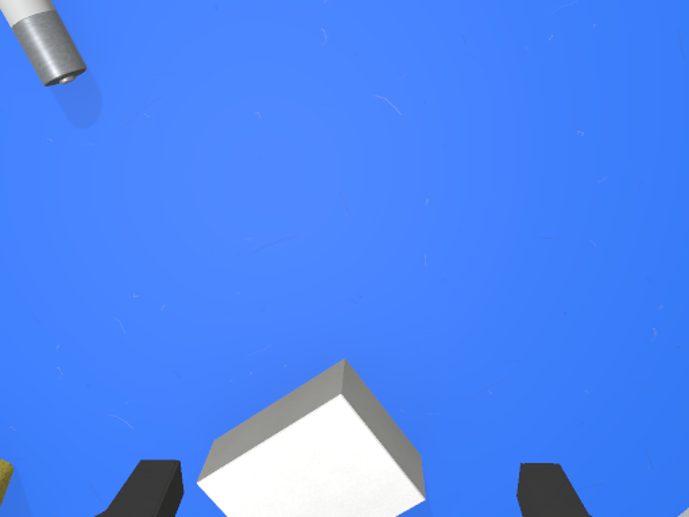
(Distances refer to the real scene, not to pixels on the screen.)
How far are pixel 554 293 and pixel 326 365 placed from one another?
0.291 feet

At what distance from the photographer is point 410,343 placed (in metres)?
0.243

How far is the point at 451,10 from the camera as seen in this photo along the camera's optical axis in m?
0.208

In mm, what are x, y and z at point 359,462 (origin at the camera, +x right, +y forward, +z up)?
(5, 228, -72)

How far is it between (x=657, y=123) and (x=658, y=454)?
0.428 ft

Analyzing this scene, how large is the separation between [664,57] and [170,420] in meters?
0.220

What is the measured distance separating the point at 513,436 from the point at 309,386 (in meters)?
0.083

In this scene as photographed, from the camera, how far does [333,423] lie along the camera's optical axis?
22.3 centimetres

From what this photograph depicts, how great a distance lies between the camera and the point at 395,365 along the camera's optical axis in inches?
9.70

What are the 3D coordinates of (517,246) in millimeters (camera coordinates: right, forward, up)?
(62, 230, 4)

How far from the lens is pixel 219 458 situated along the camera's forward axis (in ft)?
0.788

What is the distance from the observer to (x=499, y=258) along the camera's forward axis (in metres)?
0.232

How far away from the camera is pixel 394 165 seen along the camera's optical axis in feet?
0.733

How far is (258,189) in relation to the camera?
22.8cm

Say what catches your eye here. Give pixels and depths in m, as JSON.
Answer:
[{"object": "battery", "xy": [31, 15], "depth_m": 0.202}, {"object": "block", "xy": [313, 470], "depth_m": 0.230}]
